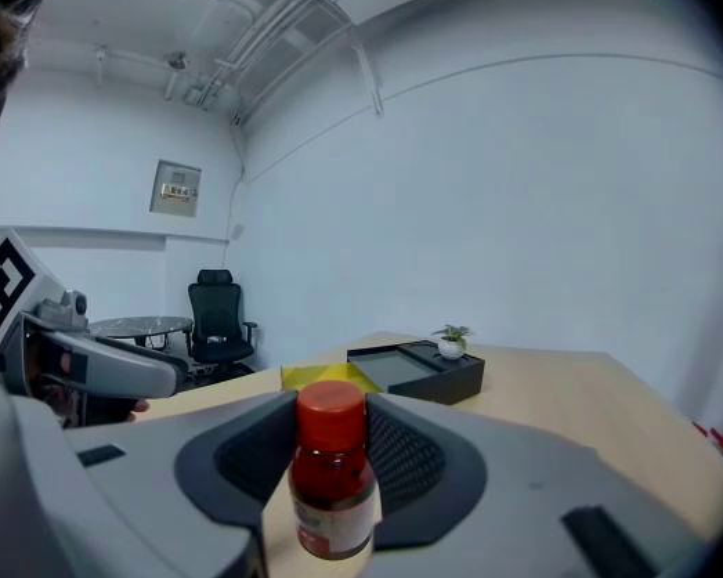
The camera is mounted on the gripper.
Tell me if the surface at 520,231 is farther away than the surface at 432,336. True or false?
False.

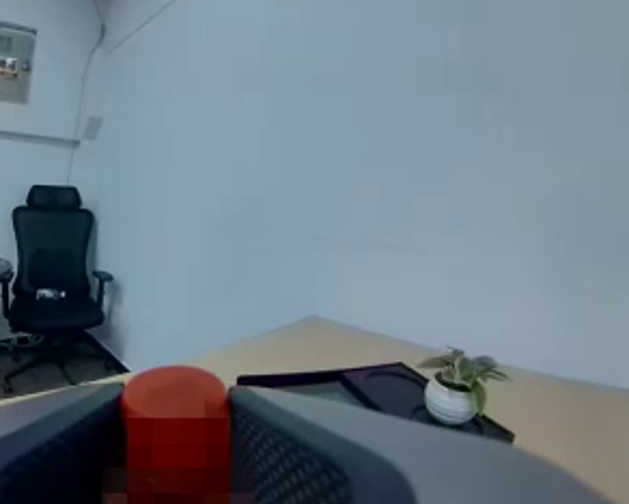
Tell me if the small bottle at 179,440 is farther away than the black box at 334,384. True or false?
False.

